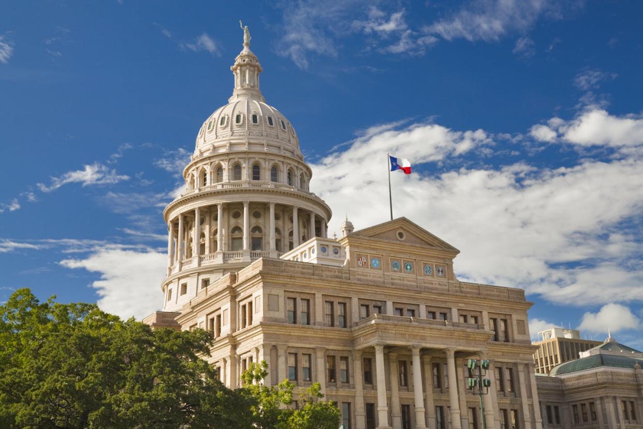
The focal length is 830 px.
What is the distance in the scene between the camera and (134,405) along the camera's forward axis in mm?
45125

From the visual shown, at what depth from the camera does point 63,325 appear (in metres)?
60.1

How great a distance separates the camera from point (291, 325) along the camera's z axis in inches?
2562

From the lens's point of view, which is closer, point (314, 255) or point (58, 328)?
point (58, 328)

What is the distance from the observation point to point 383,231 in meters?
72.0

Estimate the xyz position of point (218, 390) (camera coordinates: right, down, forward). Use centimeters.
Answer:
(-613, 1053, 4922)

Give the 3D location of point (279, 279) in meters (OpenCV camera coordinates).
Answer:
(-3.38, 5.18, 66.06)

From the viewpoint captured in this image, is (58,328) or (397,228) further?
(397,228)

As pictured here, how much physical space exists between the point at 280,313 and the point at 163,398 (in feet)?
66.9

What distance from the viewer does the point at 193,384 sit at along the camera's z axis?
48.9 meters

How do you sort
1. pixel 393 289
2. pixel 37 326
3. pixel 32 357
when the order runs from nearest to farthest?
pixel 32 357, pixel 37 326, pixel 393 289

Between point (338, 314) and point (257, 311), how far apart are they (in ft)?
23.2

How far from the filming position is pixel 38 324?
6031cm

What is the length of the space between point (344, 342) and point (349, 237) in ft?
29.1

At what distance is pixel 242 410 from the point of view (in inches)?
1921

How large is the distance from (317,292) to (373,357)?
7.11 metres

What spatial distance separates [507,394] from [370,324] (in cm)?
1786

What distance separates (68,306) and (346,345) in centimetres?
2211

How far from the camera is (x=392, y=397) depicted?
220 ft

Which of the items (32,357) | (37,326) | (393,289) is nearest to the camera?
(32,357)

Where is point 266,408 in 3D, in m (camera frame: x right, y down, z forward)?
(-3.46, 12.16, 51.84)

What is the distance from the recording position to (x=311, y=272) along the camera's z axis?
6812 cm

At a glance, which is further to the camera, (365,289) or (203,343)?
(365,289)
